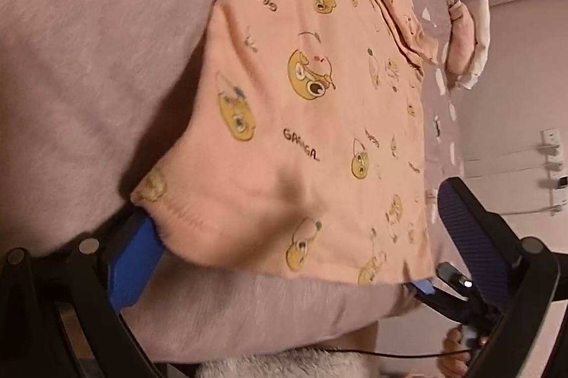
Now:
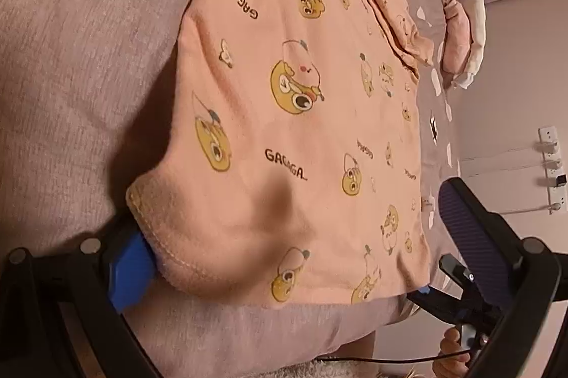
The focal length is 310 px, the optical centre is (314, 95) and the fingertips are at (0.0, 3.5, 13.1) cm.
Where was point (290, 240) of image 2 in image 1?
[304, 211]
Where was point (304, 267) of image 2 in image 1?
[316, 239]
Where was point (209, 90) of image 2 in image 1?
[235, 70]
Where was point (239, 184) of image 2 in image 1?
[259, 155]
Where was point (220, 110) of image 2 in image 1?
[245, 88]
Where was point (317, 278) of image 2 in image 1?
[327, 253]
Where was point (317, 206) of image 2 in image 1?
[329, 184]
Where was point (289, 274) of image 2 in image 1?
[303, 243]
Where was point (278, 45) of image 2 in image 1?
[294, 36]
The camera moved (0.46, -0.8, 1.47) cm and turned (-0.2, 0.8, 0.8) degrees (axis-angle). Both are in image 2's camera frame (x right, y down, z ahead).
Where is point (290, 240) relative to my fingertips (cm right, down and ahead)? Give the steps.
Same point in image 1: (304, 211)
Lens distortion: too large to triangulate
Depth ≈ 12.5 cm
Right of the camera ≈ -1.0 cm
Down from the camera ≈ 6.4 cm
From the fingertips = (right, down, depth) - fingertips = (-1.0, 6.4, 12.5) - (0.0, 3.5, 13.1) = (-1.0, 2.9, -0.6) cm
Would the fingertips close on that exact spot? no
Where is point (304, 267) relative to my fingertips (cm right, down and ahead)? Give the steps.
Same point in image 1: (316, 239)
Lens distortion: too large to triangulate
Depth ≈ 13.1 cm
Right of the camera ≈ -0.4 cm
Down from the camera ≈ 8.2 cm
From the fingertips = (right, down, depth) - fingertips = (-0.4, 8.2, 13.1) - (0.0, 3.5, 13.1) = (-0.4, 4.7, 0.0) cm
Would the fingertips close on that exact spot? no
